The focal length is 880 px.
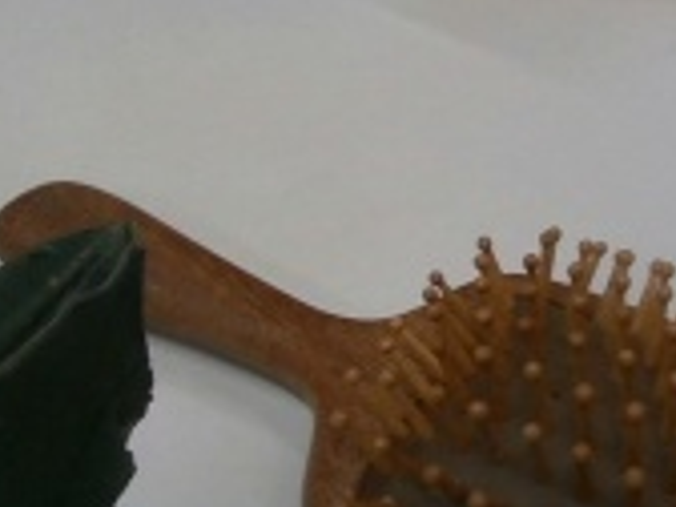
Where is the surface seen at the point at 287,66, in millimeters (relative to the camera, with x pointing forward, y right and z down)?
(307, -17, -66)

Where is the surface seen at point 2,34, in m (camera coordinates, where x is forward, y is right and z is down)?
(0.341, -0.126, -0.083)

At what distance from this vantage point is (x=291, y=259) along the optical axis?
0.23m

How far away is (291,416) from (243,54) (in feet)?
0.54

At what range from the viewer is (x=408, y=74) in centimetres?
29.6

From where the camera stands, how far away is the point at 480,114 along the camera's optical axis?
274 millimetres

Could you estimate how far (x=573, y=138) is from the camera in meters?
0.26

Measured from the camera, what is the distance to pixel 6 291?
3.13 inches

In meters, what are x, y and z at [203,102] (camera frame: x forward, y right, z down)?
(0.292, -0.043, -0.050)

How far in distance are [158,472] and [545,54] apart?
197mm

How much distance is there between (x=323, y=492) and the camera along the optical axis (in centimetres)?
15.7

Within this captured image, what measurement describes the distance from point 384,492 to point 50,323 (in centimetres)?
8.9

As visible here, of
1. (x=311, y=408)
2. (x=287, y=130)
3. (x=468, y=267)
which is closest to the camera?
(x=311, y=408)

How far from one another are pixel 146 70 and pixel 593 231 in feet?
0.55

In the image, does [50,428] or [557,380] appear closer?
[50,428]

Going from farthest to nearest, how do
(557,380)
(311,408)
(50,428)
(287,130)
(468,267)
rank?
1. (287,130)
2. (468,267)
3. (311,408)
4. (557,380)
5. (50,428)

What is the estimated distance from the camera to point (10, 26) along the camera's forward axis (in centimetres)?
34.4

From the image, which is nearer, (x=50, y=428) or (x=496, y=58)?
(x=50, y=428)

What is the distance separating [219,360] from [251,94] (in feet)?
0.39

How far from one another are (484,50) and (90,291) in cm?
24.8

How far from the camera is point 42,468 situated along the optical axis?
74 millimetres

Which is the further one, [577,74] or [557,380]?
[577,74]

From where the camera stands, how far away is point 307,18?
334 mm
